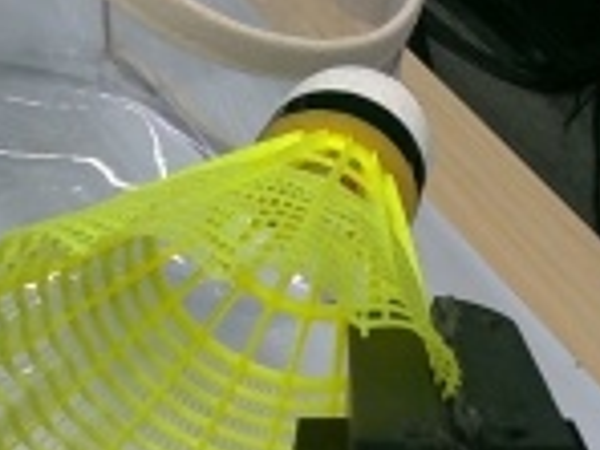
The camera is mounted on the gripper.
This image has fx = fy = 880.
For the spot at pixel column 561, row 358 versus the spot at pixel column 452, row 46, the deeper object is the spot at pixel column 452, row 46.
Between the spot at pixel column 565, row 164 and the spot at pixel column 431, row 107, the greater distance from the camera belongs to the spot at pixel column 565, row 164.
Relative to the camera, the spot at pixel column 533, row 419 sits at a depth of 7.9cm.
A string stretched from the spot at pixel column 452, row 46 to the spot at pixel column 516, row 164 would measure 126.8cm.
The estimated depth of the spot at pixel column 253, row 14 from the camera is 55.7cm.
